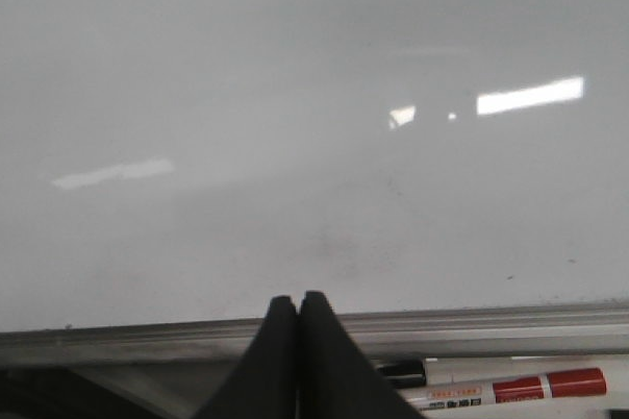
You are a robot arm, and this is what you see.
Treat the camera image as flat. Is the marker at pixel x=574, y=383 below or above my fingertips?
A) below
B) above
A
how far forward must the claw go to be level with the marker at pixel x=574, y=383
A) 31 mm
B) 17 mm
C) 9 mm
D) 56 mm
D
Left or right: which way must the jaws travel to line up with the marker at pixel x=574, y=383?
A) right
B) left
A
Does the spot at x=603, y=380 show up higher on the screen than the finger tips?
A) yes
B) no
B
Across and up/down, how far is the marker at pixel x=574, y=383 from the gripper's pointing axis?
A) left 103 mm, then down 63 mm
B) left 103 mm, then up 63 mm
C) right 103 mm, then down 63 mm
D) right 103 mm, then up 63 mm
C
